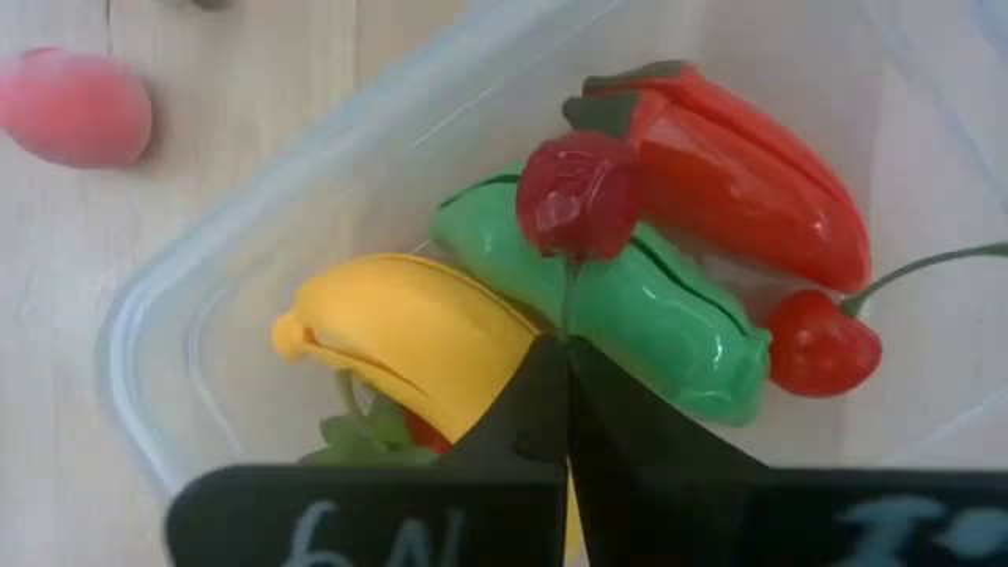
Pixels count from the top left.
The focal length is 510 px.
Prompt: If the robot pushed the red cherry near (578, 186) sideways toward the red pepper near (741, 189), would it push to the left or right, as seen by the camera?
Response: right

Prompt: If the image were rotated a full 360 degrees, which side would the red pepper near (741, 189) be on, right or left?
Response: right

